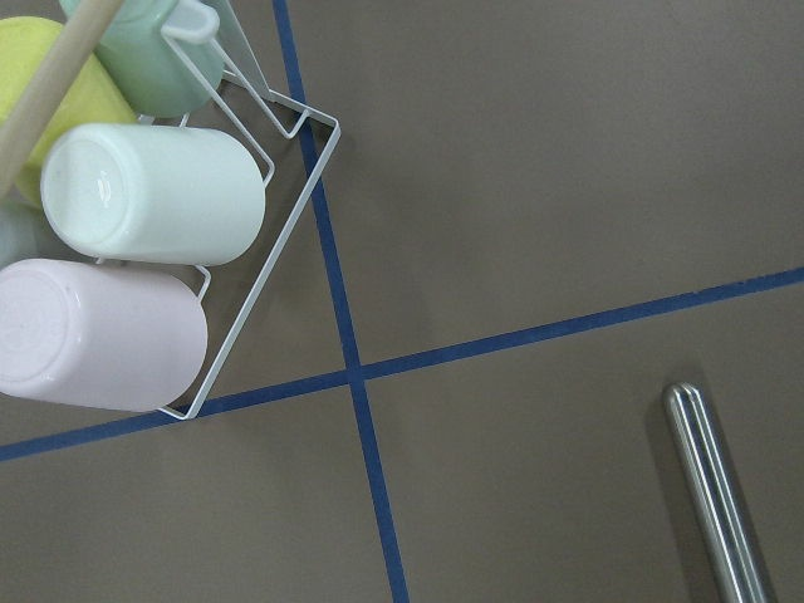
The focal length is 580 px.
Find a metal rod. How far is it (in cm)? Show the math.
Pixel: (710, 480)
Endpoints: (693, 502), (735, 488)
Apparent span = √((735 - 693)² + (502 - 488)²) = 44 px
Physical span ≈ 2.6 cm
Distance = focal length × physical span / apparent span = 580 × 2.6 / 44 = 34.3 cm
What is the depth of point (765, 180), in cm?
39.9
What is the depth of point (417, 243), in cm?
40.1
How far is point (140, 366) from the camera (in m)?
0.266
